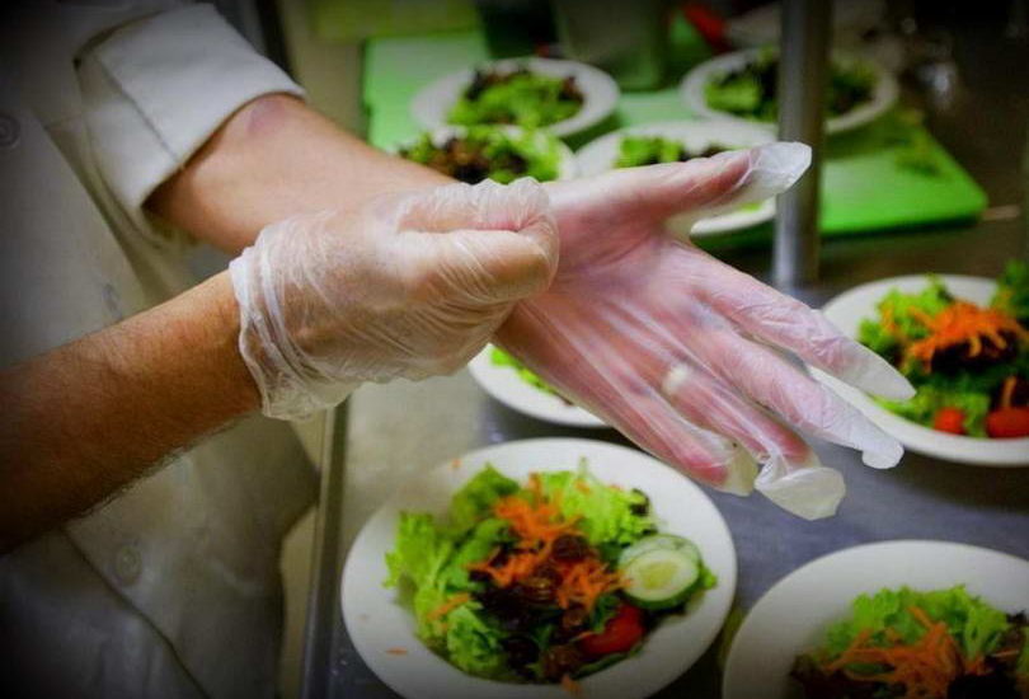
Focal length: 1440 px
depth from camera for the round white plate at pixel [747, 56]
Approximately 135.6 centimetres
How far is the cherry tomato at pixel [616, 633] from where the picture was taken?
Approximately 76.7 centimetres
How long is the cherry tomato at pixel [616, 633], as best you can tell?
Approximately 3.6 centimetres
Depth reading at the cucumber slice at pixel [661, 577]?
Approximately 77.9 centimetres
